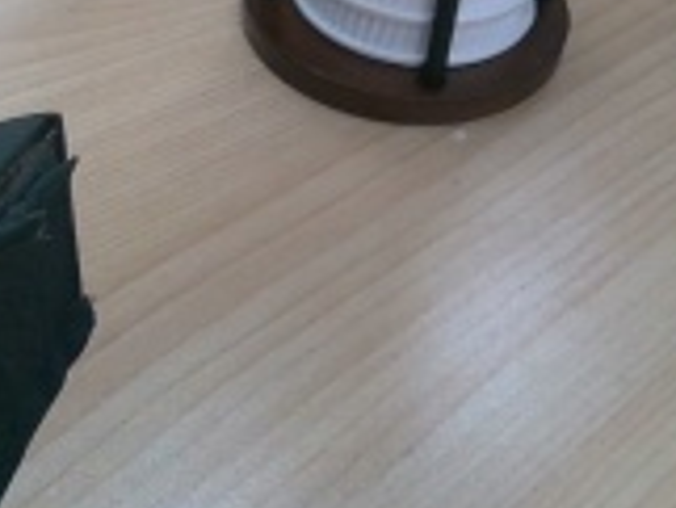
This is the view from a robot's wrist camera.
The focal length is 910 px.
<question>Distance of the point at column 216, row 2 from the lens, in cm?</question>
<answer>30</answer>
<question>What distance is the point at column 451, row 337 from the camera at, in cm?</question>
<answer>22</answer>
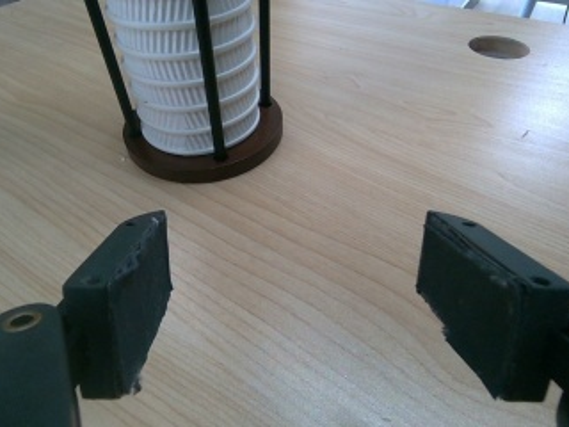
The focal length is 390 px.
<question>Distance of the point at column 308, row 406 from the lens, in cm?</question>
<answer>14</answer>
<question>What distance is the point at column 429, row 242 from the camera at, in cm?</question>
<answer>9</answer>
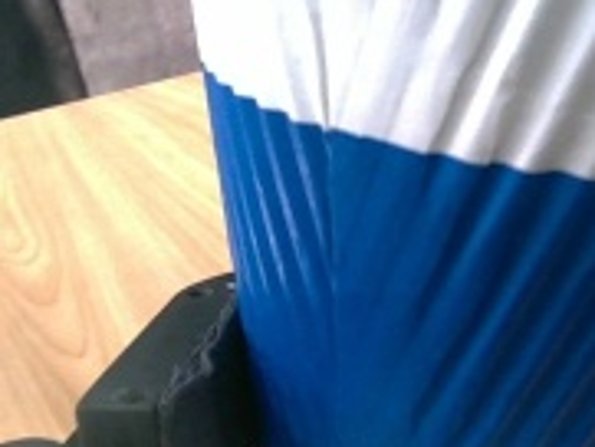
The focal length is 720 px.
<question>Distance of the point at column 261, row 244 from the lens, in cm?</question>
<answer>6</answer>
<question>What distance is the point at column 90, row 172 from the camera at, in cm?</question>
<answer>40</answer>
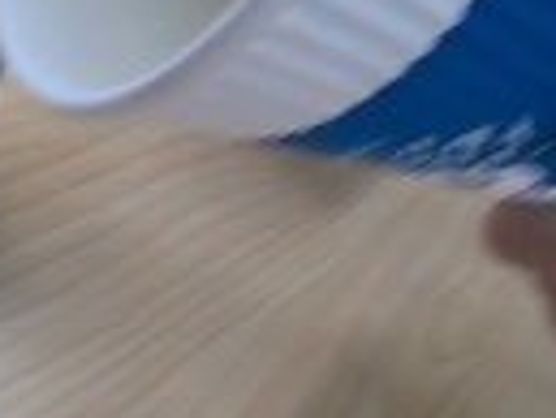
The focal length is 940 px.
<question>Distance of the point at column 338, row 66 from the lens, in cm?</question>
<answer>9</answer>
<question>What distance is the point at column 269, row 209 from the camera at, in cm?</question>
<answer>34</answer>
